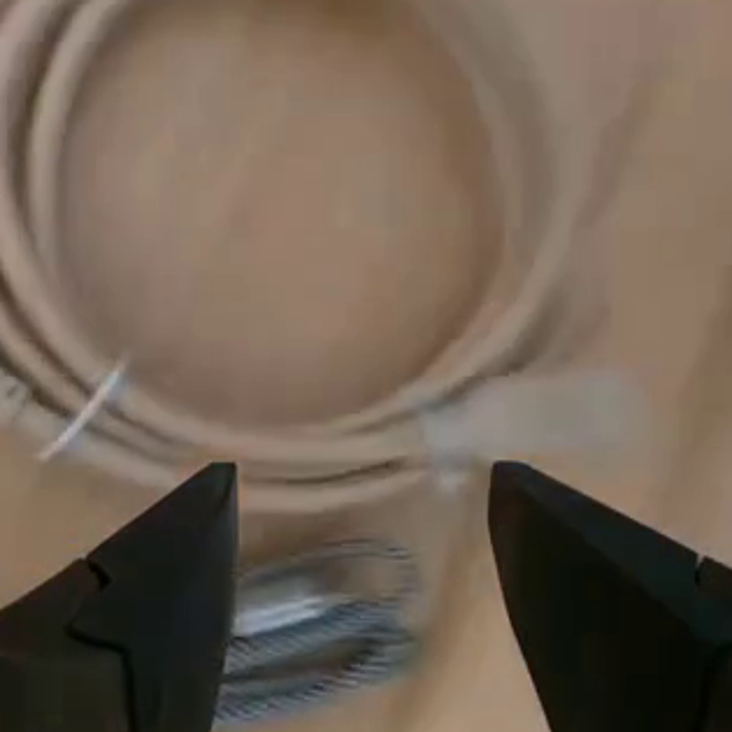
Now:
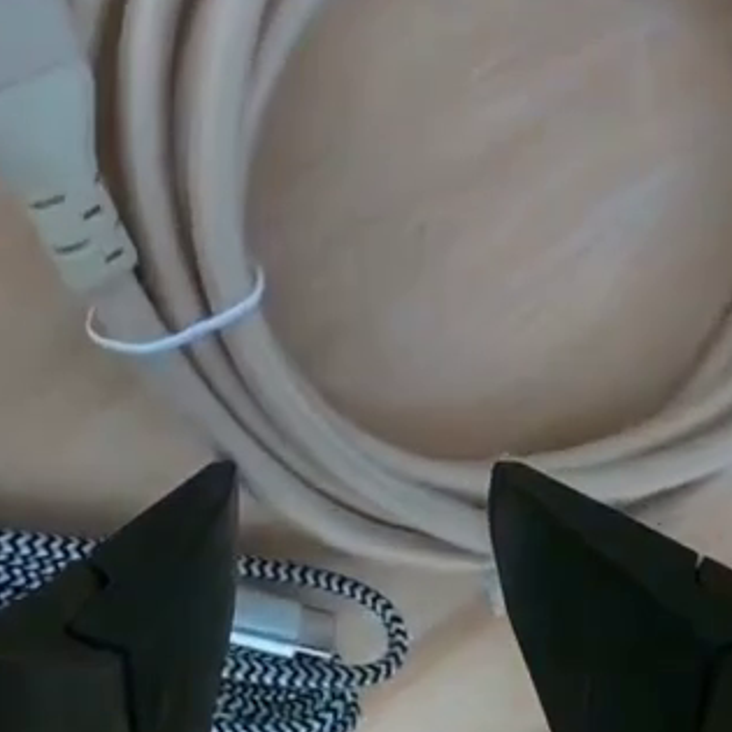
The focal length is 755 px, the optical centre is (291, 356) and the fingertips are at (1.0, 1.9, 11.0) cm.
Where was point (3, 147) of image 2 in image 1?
out of view
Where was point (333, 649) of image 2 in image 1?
[354, 594]
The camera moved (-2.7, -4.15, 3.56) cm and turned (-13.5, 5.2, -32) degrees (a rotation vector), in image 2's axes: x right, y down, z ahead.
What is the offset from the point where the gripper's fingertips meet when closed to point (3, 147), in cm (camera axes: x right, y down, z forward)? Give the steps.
Same point in image 1: out of view, so can't triangulate
Estimated depth ≈ 9.1 cm
Right of the camera = (x - centre x) * depth / focal length = (3 - 291) * 9.1 / 755 = -3.5 cm
Down from the camera = (y - centre y) * depth / focal length = (147 - 356) * 9.1 / 755 = -2.5 cm
Offset = (right, down, depth) - fingertips = (-3.5, -2.5, 9.1) - (1.0, 1.9, 11.0) = (-4.5, -4.4, -1.9) cm
Between the fingers? no
